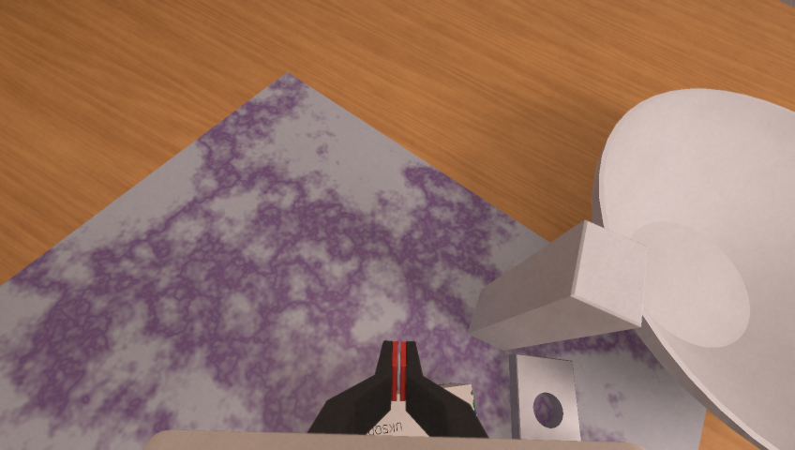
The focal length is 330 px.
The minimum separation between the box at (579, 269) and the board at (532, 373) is 0.4 cm.
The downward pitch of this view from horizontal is 64 degrees.
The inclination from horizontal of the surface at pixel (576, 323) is 90 degrees.
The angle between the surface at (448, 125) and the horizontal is 0 degrees.
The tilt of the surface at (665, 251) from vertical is 90 degrees.
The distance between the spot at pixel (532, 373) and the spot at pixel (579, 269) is 11.1 cm.
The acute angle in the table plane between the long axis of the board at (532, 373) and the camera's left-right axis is 84 degrees.
